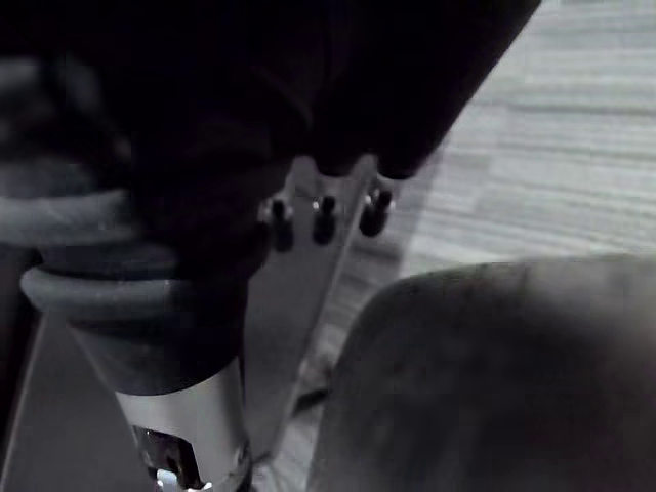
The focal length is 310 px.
<question>Estimate the depth separation of the spot at column 622, row 462 relative to the spot at column 297, row 106. Reply in plain English.</question>
<answer>With the spot at column 297, row 106 set to zero depth, the spot at column 622, row 462 sits at 50 mm.</answer>
<question>Estimate the depth separation of the spot at column 447, row 227 relative to the spot at column 250, row 263. Reply in plain English.</question>
<answer>With the spot at column 250, row 263 set to zero depth, the spot at column 447, row 227 sits at 497 mm.</answer>
<question>Estimate the depth separation of the spot at column 518, row 92 relative to the spot at column 497, row 342. Reply in plain English.</question>
<answer>With the spot at column 497, row 342 set to zero depth, the spot at column 518, row 92 sits at 414 mm.</answer>
<question>how far away is the spot at column 622, row 462 from the spot at column 250, row 263
Reply in plain English.</question>
<answer>From the spot at column 250, row 263 to the spot at column 622, row 462 it is 158 mm.</answer>
<question>Measure how far the spot at column 447, row 227 and the spot at column 587, row 461 are from each other. Reply in plain English.</question>
<answer>The spot at column 587, row 461 lies at a distance from the spot at column 447, row 227 of about 491 mm.</answer>
<question>Depth estimate for the spot at column 587, row 461, please. Reply in plain English.</question>
<answer>The distance between the lens and the spot at column 587, row 461 is 120 mm.</answer>
<question>Tell me how far it is between the spot at column 497, row 342 and the spot at column 297, row 106. Reply in plain English.</question>
<answer>Measured point to point, the spot at column 497, row 342 and the spot at column 297, row 106 are 118 mm apart.</answer>
